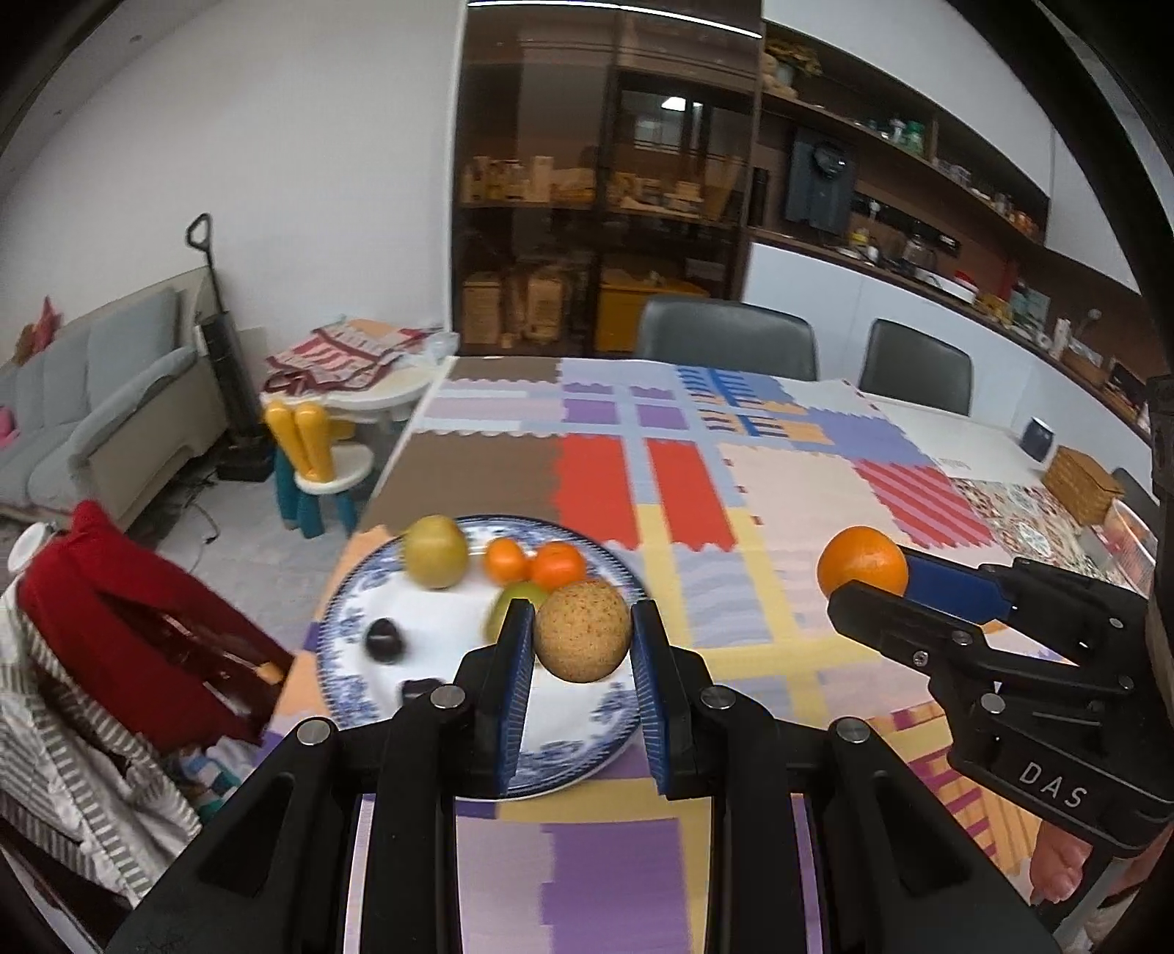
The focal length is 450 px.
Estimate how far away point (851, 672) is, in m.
0.26
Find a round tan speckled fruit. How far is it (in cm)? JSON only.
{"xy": [582, 630], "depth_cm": 10.6}
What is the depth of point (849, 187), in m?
1.13
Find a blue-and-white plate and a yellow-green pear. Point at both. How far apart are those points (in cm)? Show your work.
Blue-and-white plate: pixel (345, 610), depth: about 26.0 cm
Yellow-green pear: pixel (435, 551), depth: about 27.6 cm
Difference across the image: about 7.2 cm
Depth difference = 27.6 - 26.0 = 1.6 cm
Distance = sqrt(difference across the image^2 + depth difference^2) = sqrt(7.2^2 + 1.6^2) = 7.4 cm
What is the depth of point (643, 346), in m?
0.73
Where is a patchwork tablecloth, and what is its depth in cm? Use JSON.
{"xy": [778, 514], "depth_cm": 40.4}
